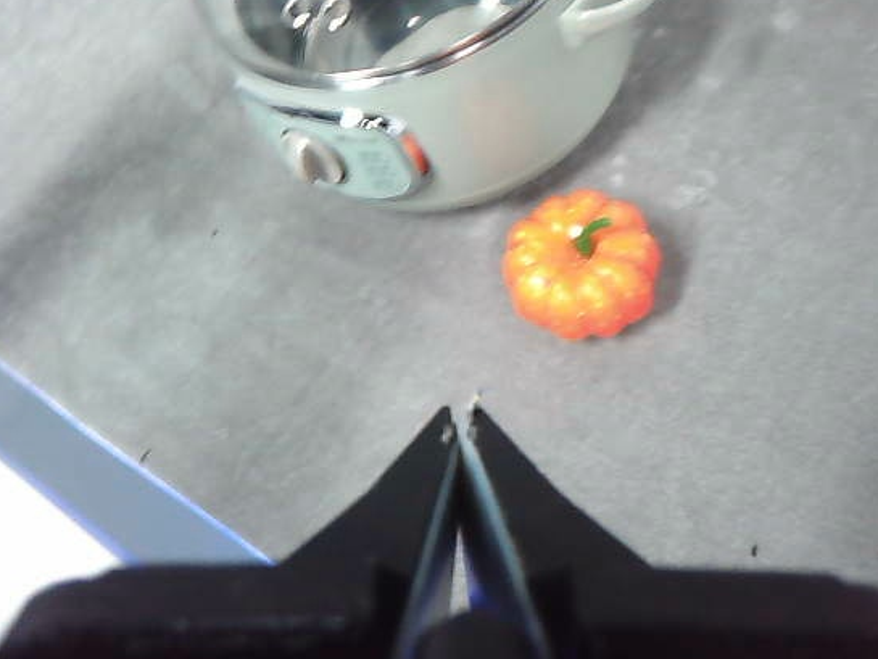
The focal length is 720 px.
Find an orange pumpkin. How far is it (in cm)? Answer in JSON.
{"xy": [582, 261], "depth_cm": 37.3}
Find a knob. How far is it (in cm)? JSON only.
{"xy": [313, 158], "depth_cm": 39.9}
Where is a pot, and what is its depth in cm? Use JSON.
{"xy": [395, 44], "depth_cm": 54.1}
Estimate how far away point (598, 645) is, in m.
0.053
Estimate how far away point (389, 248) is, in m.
0.470
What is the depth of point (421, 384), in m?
0.423
